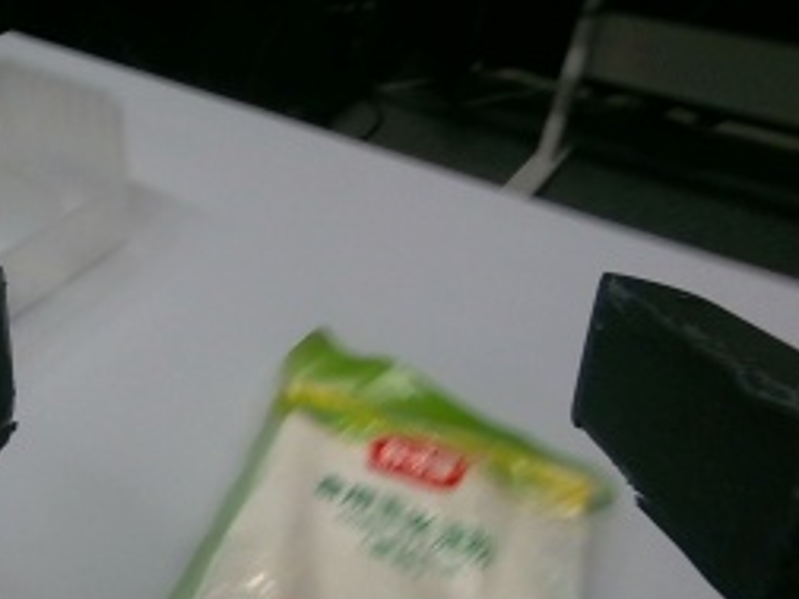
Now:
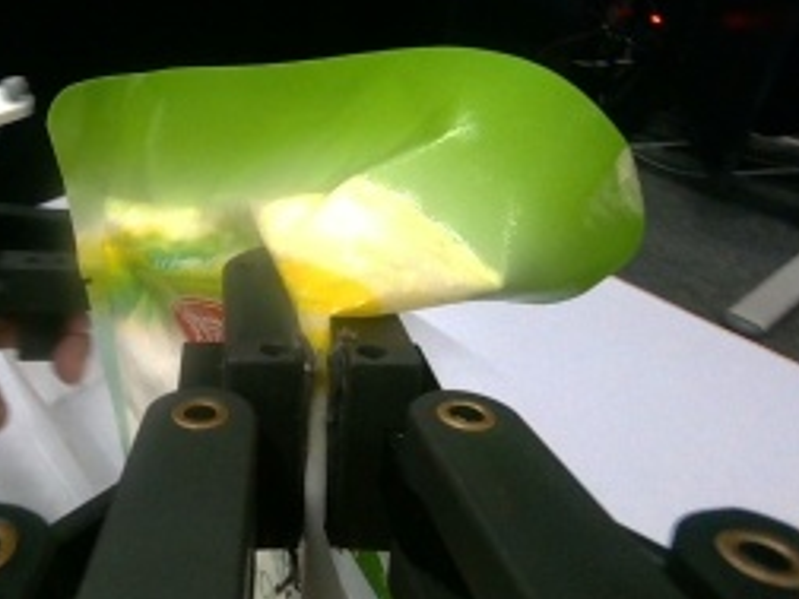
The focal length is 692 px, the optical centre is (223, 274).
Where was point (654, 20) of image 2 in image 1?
out of view
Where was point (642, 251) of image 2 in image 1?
hidden
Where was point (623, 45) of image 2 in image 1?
out of view
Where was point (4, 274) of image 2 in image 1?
out of view
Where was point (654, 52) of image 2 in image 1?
out of view
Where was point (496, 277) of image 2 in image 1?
moved
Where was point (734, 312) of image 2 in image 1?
hidden
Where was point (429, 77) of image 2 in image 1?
out of view
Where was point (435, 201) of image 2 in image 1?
out of view
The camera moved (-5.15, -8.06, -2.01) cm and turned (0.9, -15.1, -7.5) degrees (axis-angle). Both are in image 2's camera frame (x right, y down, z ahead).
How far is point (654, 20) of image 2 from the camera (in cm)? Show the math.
Match in image 1: out of view, so can't triangulate
Estimated depth ≈ 185.5 cm
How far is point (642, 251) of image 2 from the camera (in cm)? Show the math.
Match in image 1: hidden, so can't triangulate
Estimated depth ≈ 160.5 cm
